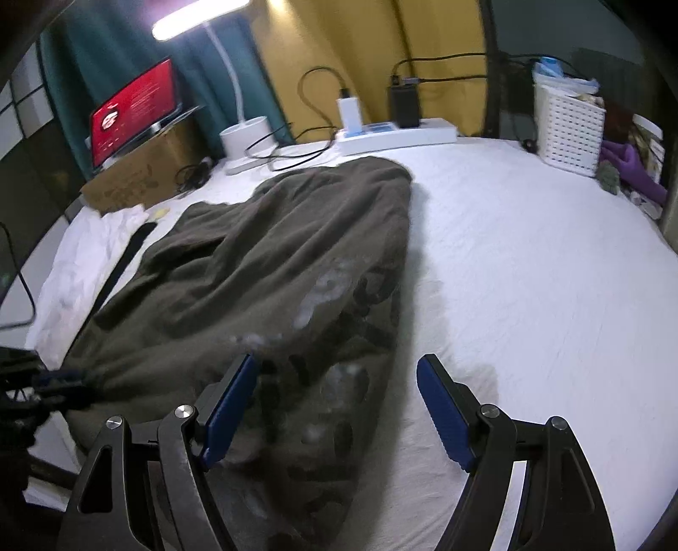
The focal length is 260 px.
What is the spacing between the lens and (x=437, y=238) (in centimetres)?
19.7

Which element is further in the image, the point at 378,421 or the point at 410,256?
the point at 410,256

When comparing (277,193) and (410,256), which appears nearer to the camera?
(410,256)

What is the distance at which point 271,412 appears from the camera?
0.115 meters

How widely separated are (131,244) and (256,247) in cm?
27.9

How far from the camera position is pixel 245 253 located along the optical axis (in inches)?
7.74

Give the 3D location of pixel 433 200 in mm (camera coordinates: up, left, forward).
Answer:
(87, -95, 232)

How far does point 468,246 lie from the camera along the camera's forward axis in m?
0.184

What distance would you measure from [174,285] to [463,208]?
0.267 m

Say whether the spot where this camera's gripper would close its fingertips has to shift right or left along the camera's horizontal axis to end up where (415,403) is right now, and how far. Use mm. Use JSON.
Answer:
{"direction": "right", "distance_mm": 40}

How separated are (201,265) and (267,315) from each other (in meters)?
0.102

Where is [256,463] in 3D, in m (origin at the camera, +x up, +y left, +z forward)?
(-0.081, 0.037, 0.097)

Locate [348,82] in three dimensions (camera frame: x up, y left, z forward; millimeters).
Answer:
(314, -19, 304)

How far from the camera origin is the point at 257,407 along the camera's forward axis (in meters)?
0.116

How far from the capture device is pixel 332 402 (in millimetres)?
112

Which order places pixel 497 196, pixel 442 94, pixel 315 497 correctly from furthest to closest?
1. pixel 442 94
2. pixel 497 196
3. pixel 315 497

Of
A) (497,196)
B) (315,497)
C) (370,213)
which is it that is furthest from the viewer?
(497,196)

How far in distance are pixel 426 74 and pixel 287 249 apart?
14.06 inches

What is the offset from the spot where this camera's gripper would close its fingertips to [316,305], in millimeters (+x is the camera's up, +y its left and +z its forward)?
(28, 11, 5)

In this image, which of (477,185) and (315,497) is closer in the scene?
(315,497)

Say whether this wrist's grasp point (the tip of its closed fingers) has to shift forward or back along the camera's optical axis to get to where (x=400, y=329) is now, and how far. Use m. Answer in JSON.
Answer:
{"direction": "forward", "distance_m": 0.024}

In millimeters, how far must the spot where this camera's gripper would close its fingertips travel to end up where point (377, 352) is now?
20

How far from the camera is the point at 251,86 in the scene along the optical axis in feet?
1.094

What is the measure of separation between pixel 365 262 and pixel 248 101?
422 mm

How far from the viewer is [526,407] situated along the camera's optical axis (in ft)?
0.332

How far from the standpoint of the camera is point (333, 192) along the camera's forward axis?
8.57 inches

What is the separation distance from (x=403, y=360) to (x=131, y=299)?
23.0 centimetres
